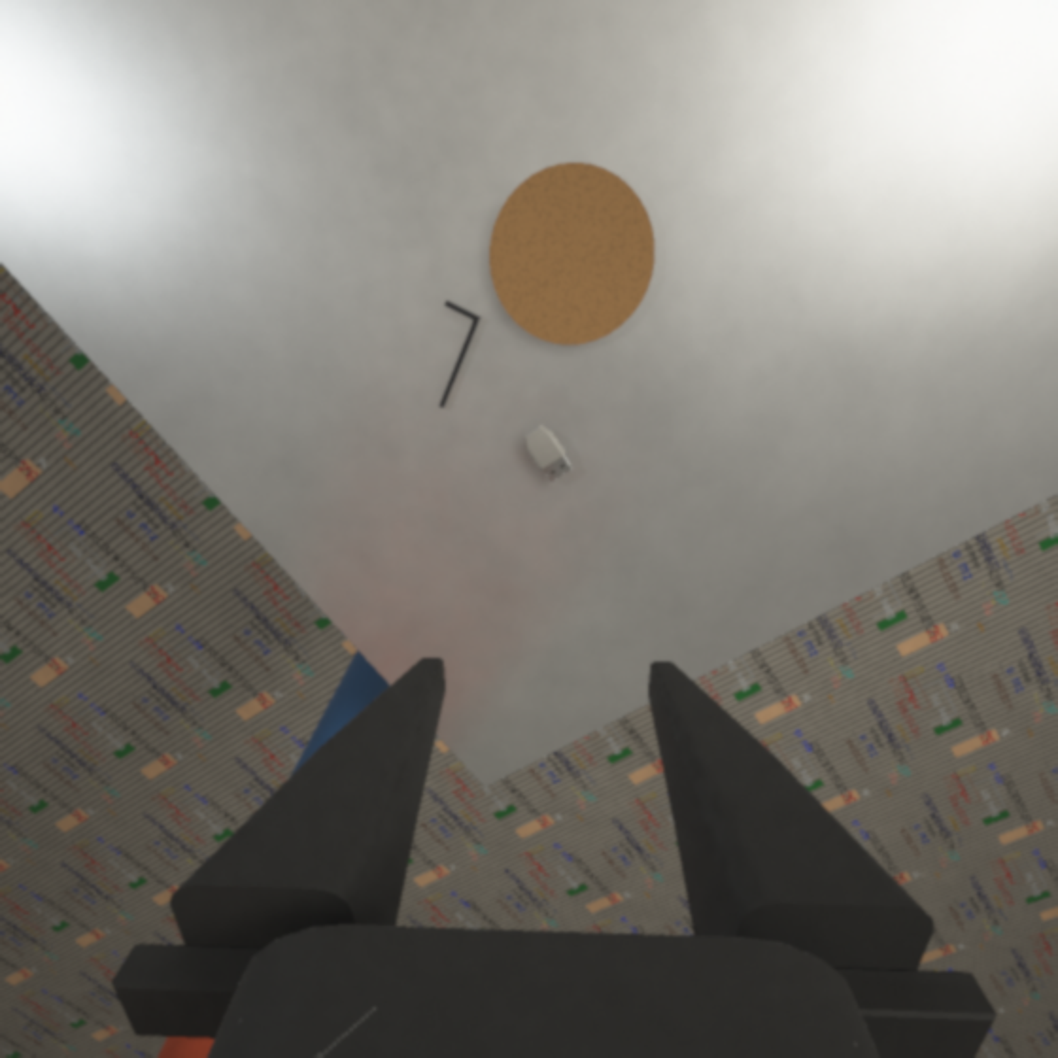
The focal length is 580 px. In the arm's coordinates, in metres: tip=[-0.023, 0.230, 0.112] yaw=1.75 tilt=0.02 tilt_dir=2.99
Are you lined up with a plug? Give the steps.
Plug: pixel (546, 452)
Where the gripper would land: (546, 464)
Gap right in the image: about 0.000 m
Gap up in the image: about 0.007 m
Image right, in the arm's axes = (cos(yaw), sin(yaw)) = (cos(1.75), sin(1.75)) = (-0.178, 0.984)
Image up, in the arm's axes = (-sin(yaw), cos(yaw)) = (-0.984, -0.178)
Move = gap right * image right + gap up * image up = 0.000 * (-0.178, 0.984) + 0.007 * (-0.984, -0.178) = (-0.007, -0.001) m
New position = tip + move = (-0.023, 0.230) + (-0.007, -0.001) = (-0.030, 0.229) m
Length of the move = sqrt((-0.007)^2 + (-0.001)^2) = 0.007 m
Lined up (within 0.02 m)? 0.007 < 0.02, so yes
